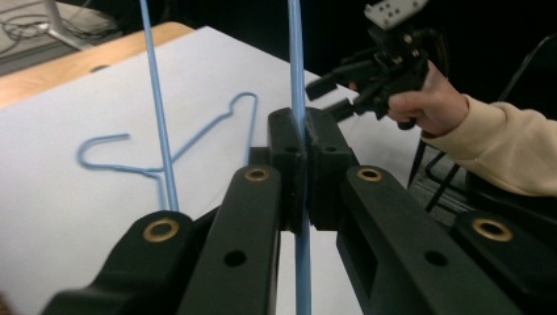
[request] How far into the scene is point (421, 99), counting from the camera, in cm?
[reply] 31.1 centimeters
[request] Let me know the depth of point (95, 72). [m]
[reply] 0.442 meters
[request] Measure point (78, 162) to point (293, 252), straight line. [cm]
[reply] 26.2 centimeters
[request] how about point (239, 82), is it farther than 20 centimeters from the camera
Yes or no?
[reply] yes
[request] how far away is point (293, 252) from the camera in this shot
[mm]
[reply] 301 millimeters
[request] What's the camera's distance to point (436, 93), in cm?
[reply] 31.7 centimeters
